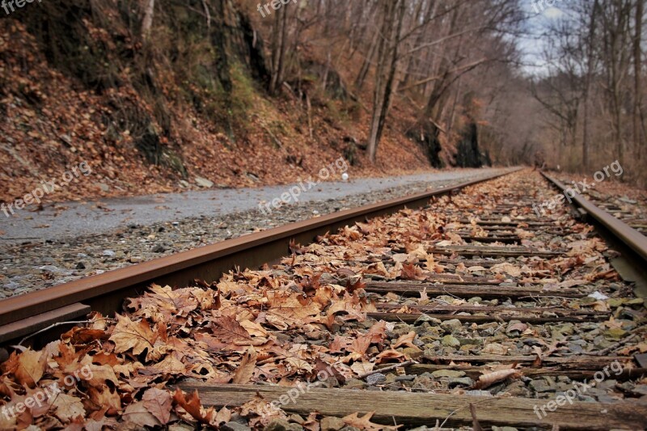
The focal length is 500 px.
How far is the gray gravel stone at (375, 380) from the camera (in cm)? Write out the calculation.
Edge pixels: (366, 381), (385, 376)
True span ≈ 8.8 cm
Span in the image = √((385 - 366)² + (381 - 376)²) = 20 px
Depth = focal length × true span / span in the image = 500 × 8.8 / 20 = 220.0 cm
